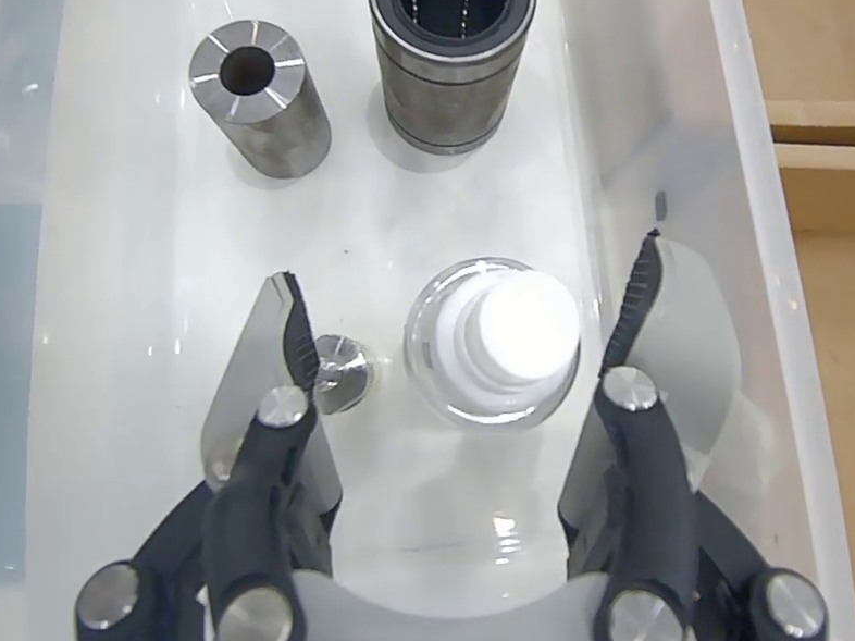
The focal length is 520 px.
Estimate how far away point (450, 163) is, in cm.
22.3
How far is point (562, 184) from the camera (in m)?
0.224
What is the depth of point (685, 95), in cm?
14.9
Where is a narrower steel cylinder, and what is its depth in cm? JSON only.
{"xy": [260, 100], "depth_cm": 16.8}
